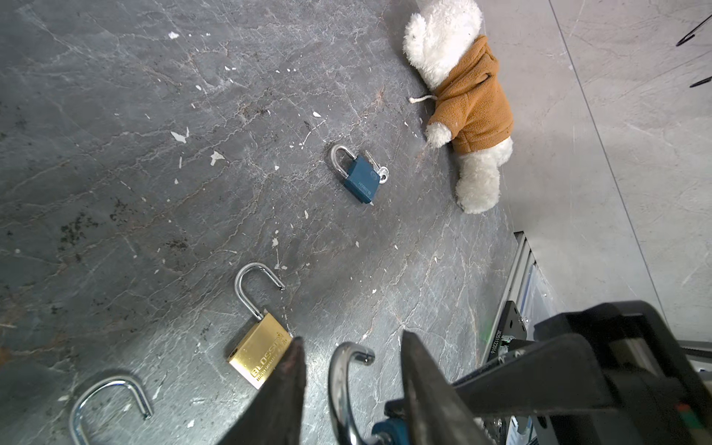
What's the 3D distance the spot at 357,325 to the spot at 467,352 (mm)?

Roughly 197mm.

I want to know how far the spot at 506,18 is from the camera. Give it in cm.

Roughly 47.6cm.

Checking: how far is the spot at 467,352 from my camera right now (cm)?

Roughly 33.3cm.

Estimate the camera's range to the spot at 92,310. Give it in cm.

Roughly 12.7cm.

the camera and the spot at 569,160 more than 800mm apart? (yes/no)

No.

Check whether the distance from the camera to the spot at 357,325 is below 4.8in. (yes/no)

No.

